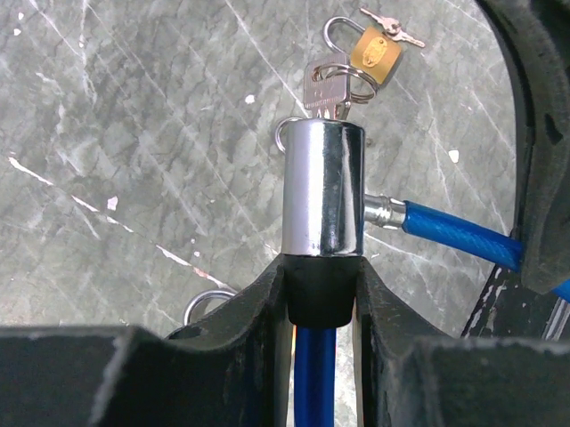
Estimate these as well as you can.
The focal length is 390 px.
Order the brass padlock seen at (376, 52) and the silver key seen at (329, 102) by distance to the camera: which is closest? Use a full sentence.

Comparing the brass padlock seen at (376, 52) and the silver key seen at (329, 102), the smaller distance from the camera belongs to the silver key.

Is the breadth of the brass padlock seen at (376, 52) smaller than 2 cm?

no

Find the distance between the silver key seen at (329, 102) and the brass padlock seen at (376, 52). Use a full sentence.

A string stretched from the silver key seen at (329, 102) to the brass padlock seen at (376, 52) would measure 7.4 in.

